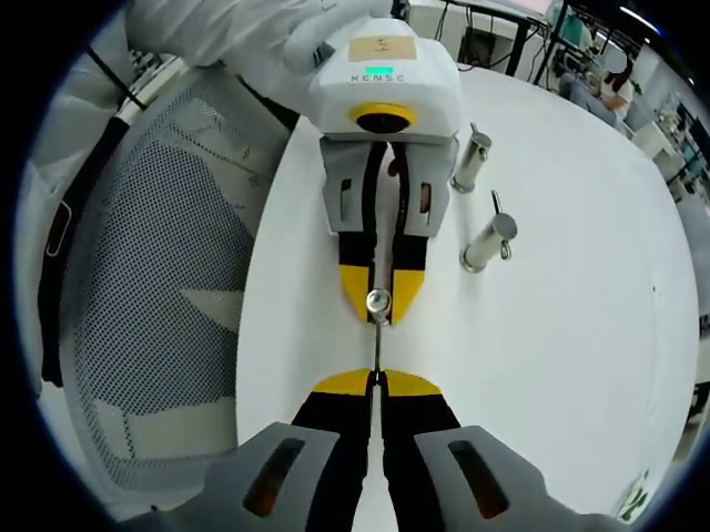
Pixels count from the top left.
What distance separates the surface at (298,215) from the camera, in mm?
215
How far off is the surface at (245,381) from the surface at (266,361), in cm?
3.0
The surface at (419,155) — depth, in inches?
5.0
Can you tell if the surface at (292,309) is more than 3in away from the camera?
Yes.
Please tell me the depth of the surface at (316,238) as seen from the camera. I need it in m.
0.205
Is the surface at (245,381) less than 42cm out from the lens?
Yes.
